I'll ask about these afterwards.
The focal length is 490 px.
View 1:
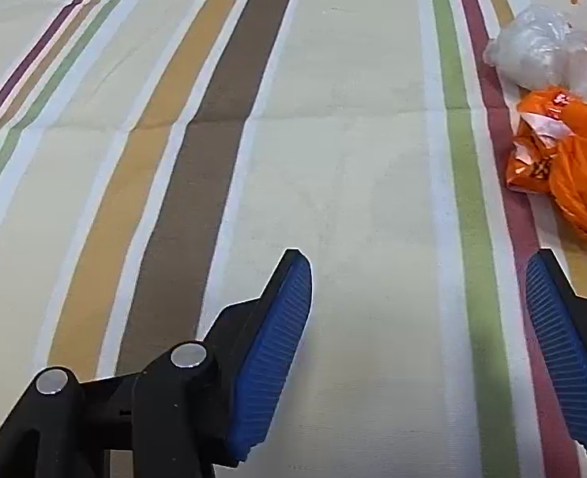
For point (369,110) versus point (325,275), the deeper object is point (369,110).
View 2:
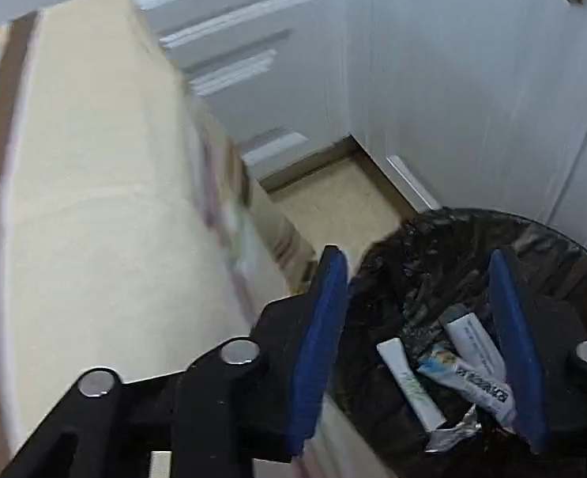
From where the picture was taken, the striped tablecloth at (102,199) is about 20 cm away.
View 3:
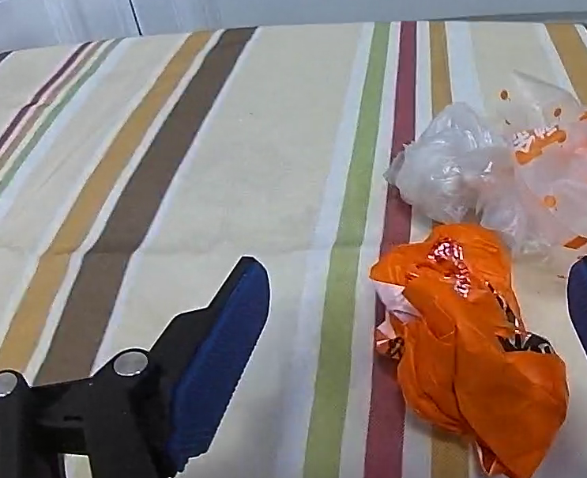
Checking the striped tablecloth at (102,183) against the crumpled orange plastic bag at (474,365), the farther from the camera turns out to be the striped tablecloth.
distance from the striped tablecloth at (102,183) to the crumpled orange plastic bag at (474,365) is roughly 23 cm
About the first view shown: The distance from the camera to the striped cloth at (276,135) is 23 cm.
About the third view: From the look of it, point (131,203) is 26 cm from the camera.
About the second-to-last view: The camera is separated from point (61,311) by 17 cm.
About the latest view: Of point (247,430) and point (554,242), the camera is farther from point (247,430).
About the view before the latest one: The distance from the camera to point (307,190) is 93 cm.
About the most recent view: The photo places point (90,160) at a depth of 29 cm.
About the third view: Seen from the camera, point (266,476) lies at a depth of 15 cm.
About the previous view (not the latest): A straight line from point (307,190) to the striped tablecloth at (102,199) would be 74 cm long.
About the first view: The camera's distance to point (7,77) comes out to 29 cm.
